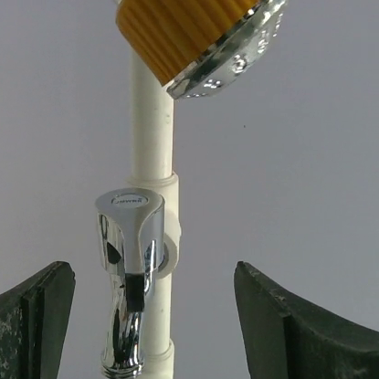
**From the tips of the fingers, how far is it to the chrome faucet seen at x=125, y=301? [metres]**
0.017 m

